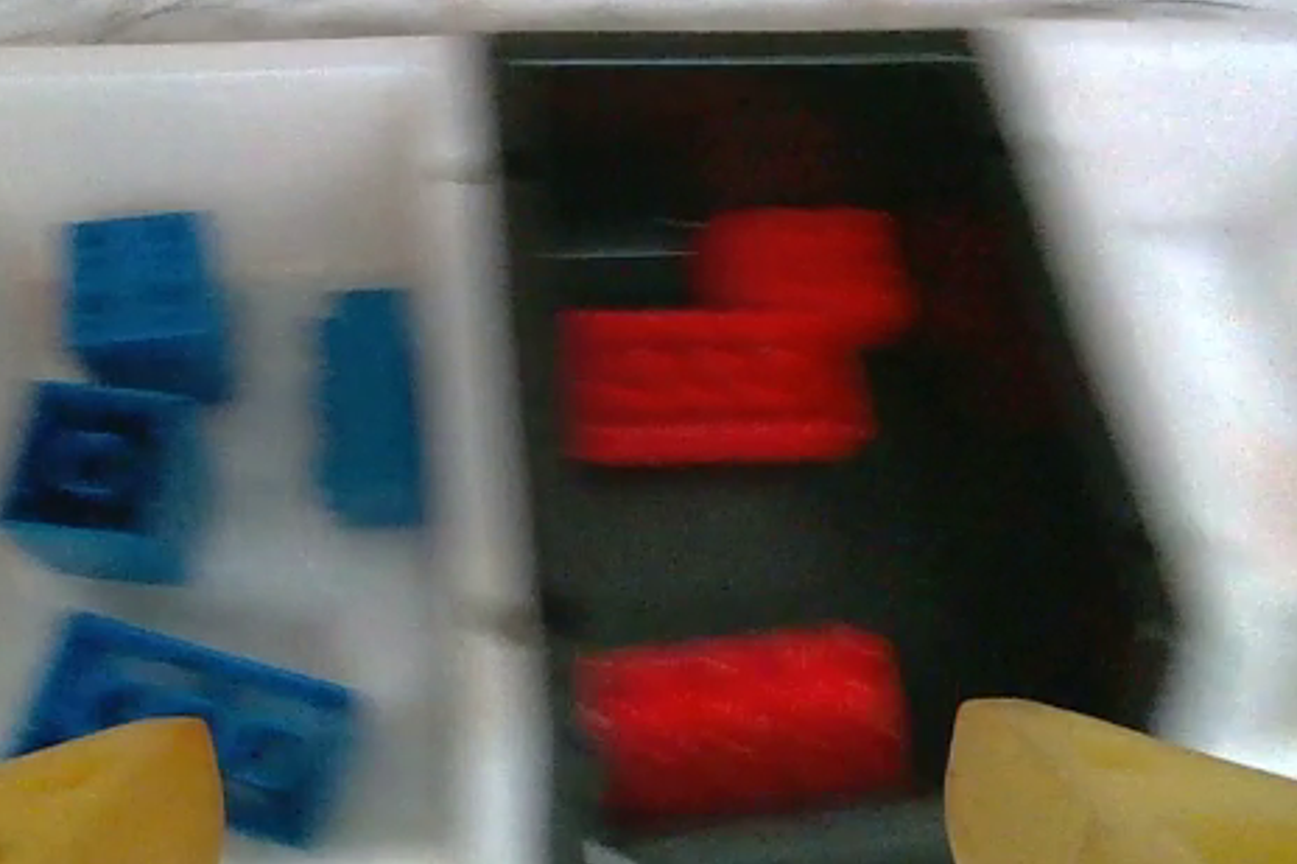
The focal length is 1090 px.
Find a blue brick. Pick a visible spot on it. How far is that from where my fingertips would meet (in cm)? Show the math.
Where the fingertips would meet: pixel (583, 766), depth: about 9.4 cm
Blue brick: pixel (146, 317), depth: about 23.7 cm
Forward = object depth - fingertip depth = 23.7 - 9.4 = 14.3 cm
Right of the fingertips: about -9.2 cm
Down from the fingertips: about -4.5 cm
Straight-line distance = sqrt(forward^2 + right^2 + down^2) = sqrt(14.3^2 + (-9.2)^2 + (-4.5)^2) = 17.6 cm
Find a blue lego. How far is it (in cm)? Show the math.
Position in the image: (283, 728)
Edge pixels: (44, 676), (343, 776)
Span in pixels = sqrt((343 - 44)^2 + (776 - 676)^2) = 315 px
True span: about 6.4 cm
Depth = focal length * true span / span in pixels = 1090 * 6.4 / 315 = 22.1 cm
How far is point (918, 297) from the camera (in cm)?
26.8
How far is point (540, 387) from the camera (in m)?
0.198
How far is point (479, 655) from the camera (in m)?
0.177
